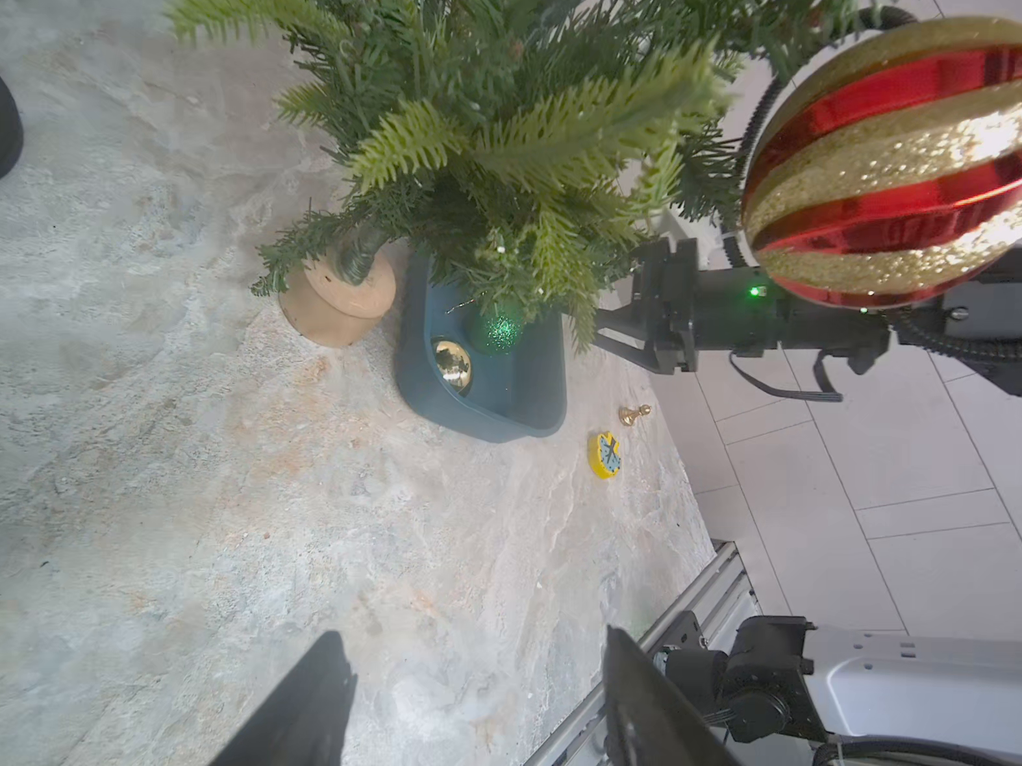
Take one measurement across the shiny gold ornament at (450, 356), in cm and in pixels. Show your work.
True size ≈ 5.5 cm
Edges: (441, 337), (468, 391)
Apparent size = sqrt((468 - 441)^2 + (391 - 337)^2) = 60 px
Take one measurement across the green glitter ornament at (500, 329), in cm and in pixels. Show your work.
True size ≈ 5.5 cm
Edges: (467, 329), (523, 329)
Apparent size = 523 - 467 = 56 px
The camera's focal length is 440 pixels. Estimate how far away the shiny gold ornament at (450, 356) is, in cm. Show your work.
Depth = focal length * true size / apparent size = 440 * 5.5 / 60 = 40.3 cm
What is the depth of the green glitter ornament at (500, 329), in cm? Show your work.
Depth = focal length * true size / apparent size = 440 * 5.5 / 56 = 43.2 cm
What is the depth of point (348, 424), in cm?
33.3
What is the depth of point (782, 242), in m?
0.165
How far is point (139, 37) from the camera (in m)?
0.324
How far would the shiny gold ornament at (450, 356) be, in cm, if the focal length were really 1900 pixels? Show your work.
Depth = focal length * true size / apparent size = 1900 * 5.5 / 60 = 174.2 cm
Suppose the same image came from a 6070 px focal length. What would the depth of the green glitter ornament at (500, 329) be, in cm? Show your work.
Depth = focal length * true size / apparent size = 6070 * 5.5 / 56 = 596.2 cm
